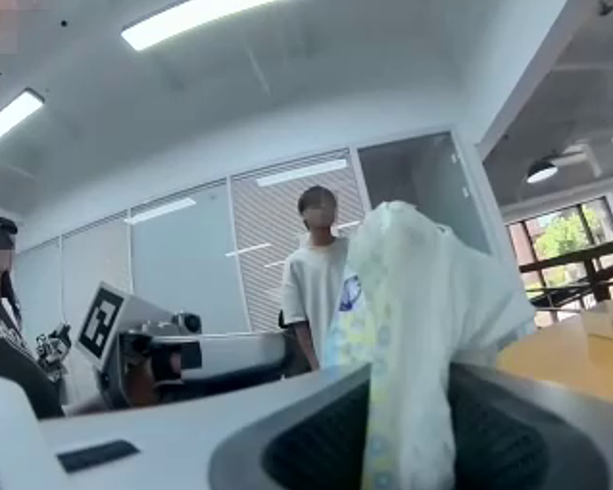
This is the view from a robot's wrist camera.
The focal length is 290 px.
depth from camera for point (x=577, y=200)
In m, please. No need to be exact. 3.88
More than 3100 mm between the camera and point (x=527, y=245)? Yes.
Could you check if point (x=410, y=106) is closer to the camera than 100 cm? No.
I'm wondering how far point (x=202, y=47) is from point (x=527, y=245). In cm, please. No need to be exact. 559
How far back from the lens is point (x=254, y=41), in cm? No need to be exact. 238
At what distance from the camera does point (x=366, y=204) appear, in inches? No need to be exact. 86
